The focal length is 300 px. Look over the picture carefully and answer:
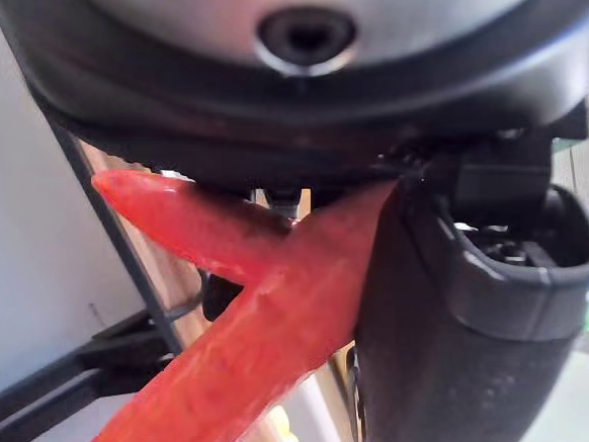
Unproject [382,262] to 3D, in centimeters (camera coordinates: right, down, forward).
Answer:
(1.8, 0.9, 6.2)

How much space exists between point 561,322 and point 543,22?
0.040m

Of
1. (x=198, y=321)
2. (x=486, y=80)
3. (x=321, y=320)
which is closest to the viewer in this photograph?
(x=486, y=80)

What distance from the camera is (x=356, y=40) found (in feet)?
0.138

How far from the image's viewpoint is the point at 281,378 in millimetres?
74

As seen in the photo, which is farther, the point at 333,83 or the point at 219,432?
the point at 219,432

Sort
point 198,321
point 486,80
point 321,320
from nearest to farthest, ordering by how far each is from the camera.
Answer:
point 486,80
point 321,320
point 198,321

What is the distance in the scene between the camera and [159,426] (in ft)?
0.236

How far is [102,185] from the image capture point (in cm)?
10.1

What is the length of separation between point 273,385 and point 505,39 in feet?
0.265

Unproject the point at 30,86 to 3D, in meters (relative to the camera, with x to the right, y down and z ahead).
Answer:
(-0.045, -0.023, 0.054)

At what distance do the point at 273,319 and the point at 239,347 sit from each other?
11 mm

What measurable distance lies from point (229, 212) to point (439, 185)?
0.199 feet

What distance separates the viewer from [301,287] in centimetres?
7.2

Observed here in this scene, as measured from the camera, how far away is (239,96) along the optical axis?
0.047m

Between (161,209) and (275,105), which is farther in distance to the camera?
(161,209)

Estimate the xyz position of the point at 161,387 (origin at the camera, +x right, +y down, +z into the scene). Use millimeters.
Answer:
(-34, 43, 76)

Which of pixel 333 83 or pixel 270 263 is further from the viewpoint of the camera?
pixel 270 263

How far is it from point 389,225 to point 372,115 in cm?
2.3

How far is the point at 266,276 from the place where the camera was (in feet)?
0.254

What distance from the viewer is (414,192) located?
0.175 feet

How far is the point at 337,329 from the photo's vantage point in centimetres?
7.2
